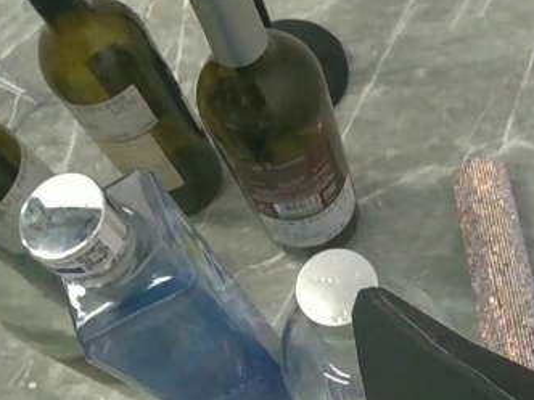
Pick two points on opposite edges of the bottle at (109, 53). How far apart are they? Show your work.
True size ~ 6.9 cm
Edge pixels: (52, 87), (146, 32)
Size in pixels = sqrt((146 - 52)**2 + (87 - 32)**2) = 109 px
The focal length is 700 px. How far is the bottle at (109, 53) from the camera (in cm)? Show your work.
Depth = focal length * true size / size in pixels = 700 * 6.9 / 109 = 44.3 cm
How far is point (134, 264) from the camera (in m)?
0.26
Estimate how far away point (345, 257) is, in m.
0.28
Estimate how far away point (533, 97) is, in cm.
53.9
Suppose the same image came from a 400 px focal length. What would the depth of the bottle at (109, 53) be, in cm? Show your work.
Depth = focal length * true size / size in pixels = 400 * 6.9 / 109 = 25.3 cm
